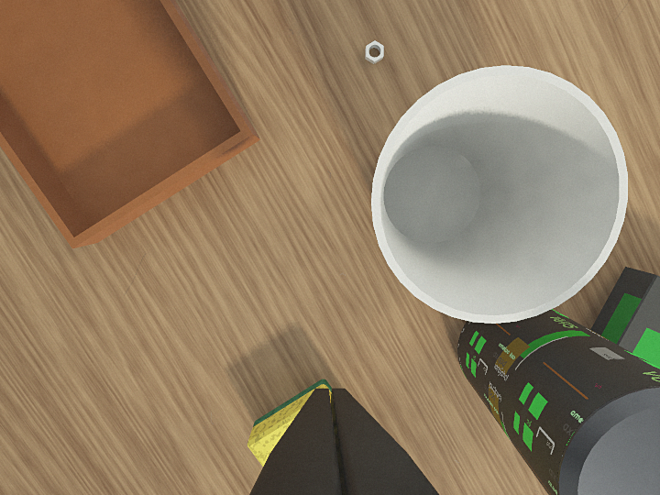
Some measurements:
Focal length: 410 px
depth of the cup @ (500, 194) 21.8 centimeters
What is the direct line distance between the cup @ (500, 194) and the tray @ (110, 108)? 22.2 centimeters
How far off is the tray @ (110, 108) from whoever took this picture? 23.3 centimeters
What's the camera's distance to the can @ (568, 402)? 14.7 centimeters
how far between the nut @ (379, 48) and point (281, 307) 16.1 centimeters
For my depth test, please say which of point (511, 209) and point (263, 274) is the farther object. Point (263, 274)
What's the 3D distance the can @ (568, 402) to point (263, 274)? 16.8 centimeters
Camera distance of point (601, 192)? 15.0 centimeters
